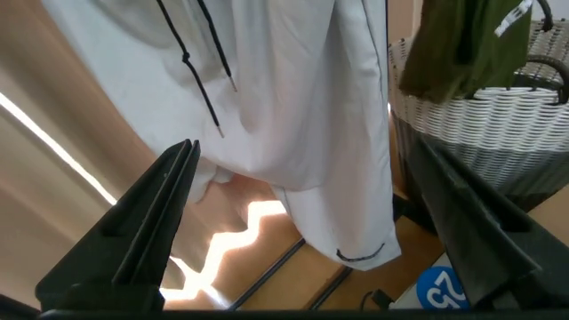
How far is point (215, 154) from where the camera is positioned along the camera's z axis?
0.400 meters

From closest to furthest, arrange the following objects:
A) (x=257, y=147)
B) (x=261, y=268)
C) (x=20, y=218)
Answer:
(x=257, y=147) → (x=20, y=218) → (x=261, y=268)

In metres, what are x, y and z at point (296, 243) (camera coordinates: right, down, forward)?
(0.041, 0.261, 0.897)

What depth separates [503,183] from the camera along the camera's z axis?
2.195ft

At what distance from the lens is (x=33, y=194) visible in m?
0.475

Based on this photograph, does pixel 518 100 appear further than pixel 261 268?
No

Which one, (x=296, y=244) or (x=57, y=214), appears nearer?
(x=57, y=214)

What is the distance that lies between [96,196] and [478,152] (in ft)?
2.585

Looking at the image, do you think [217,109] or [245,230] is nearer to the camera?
[217,109]

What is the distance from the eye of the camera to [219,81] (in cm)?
35.5

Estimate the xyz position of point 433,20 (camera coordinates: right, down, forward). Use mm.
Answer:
(214, -197, 409)

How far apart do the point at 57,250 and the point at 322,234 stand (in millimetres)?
517

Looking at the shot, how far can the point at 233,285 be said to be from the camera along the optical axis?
32.52 inches

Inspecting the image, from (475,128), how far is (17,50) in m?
0.788

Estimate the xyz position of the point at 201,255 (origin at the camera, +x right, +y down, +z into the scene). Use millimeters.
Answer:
(-242, 285, 848)

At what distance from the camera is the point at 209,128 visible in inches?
15.58

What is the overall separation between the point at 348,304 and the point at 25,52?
83.2 cm

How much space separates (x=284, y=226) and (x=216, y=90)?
663 millimetres

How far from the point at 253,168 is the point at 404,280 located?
0.616 m

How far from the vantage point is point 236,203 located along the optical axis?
88.0 centimetres

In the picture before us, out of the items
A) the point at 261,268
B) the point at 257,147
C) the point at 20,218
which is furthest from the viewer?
the point at 261,268

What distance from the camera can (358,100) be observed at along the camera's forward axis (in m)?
0.280

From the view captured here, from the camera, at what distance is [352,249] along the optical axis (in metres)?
0.502
